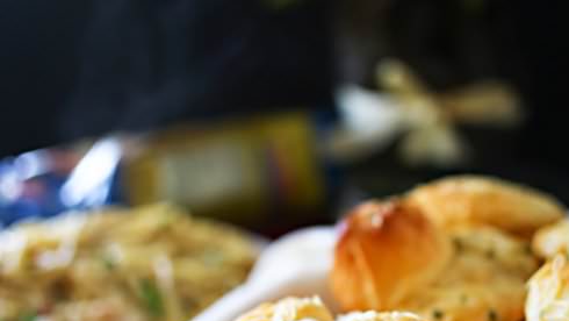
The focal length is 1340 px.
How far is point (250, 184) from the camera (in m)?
0.652
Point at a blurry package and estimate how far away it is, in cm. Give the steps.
Location: (229, 169)
Opposite edges: (122, 173), (319, 164)
Apparent span = sqrt((319 - 122)^2 + (173 - 164)^2) = 197 px
Actual span ≈ 9.5 cm
Depth = focal length * actual span / apparent span = 1340 * 9.5 / 197 = 64.6 cm
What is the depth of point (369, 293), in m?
0.411
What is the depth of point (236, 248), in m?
0.580
